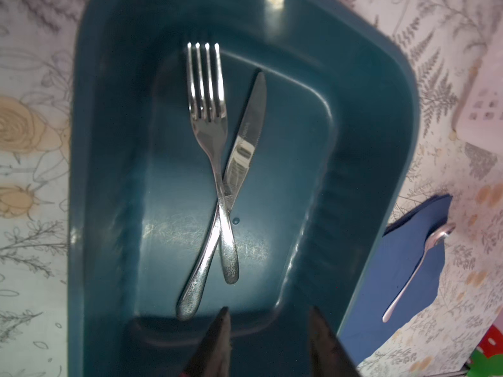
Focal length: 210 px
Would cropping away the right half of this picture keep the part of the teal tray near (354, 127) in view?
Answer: no
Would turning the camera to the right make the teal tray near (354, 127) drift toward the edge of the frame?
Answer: no
